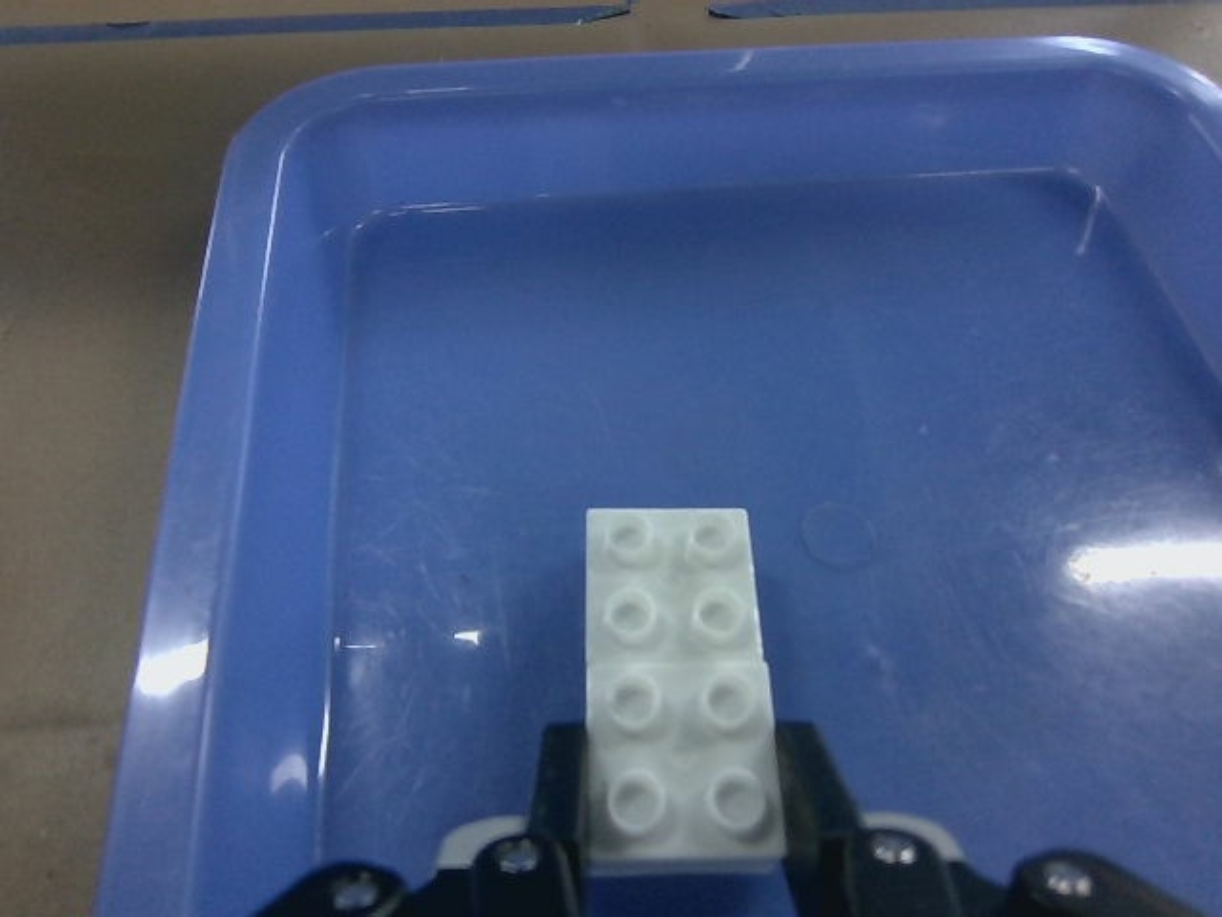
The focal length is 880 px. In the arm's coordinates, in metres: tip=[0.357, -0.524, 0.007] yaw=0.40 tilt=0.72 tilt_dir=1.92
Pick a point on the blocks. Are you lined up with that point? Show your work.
Blocks: at (676, 669)
Going straight down, the gripper lands at: (681, 784)
Offset right in the picture ~ -0.001 m
Offset up in the picture ~ 0.015 m
Picture right, in the arm's axes = (cos(yaw), sin(yaw)) = (cos(0.40), sin(0.40)) = (0.921, 0.389)
Picture up, in the arm's axes = (-sin(yaw), cos(yaw)) = (-0.389, 0.921)
Move = offset right * picture right + offset up * picture up = -0.001 * (0.921, 0.389) + 0.015 * (-0.389, 0.921) = (-0.007, 0.013) m
Goal = tip + move = (0.357, -0.524) + (-0.007, 0.013) = (0.350, -0.511) m
Length of the move = sqrt((-0.007)**2 + 0.013**2) = 0.015 m
Lined up (within 0.02 m)? 0.015 < 0.02, so yes
